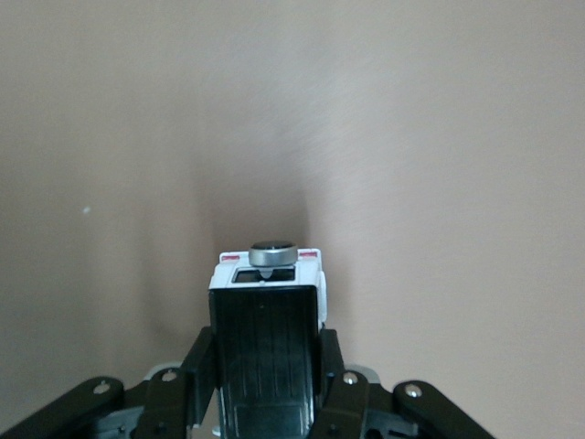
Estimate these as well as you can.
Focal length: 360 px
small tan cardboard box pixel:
can't see any small tan cardboard box
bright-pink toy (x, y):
not visible
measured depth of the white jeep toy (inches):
5
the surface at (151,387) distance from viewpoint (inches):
4
